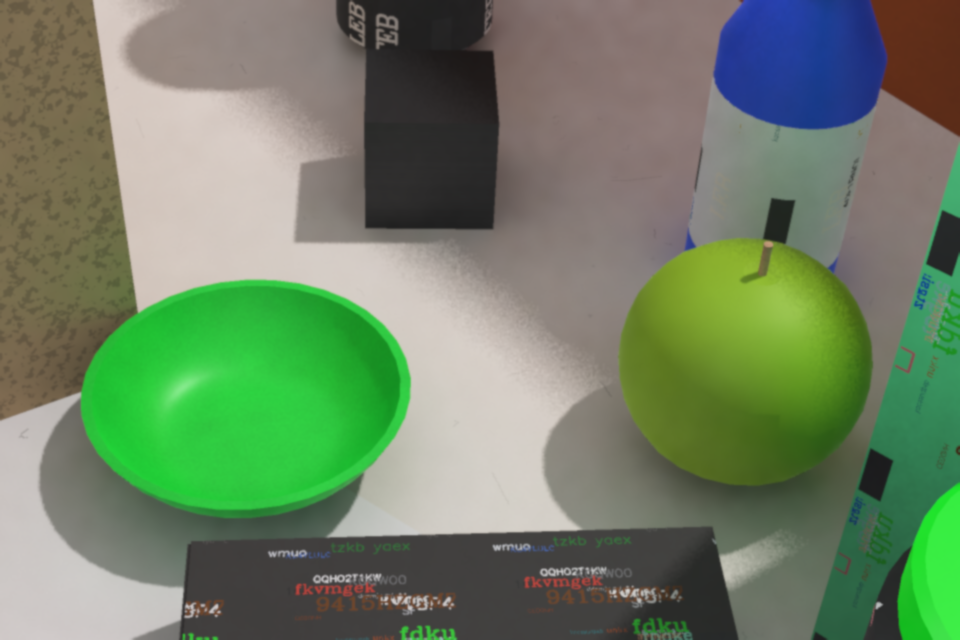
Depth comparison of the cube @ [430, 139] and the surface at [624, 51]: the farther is the surface at [624, 51].
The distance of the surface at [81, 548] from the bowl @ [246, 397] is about 68 mm.
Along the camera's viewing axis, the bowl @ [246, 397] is 464 mm out.
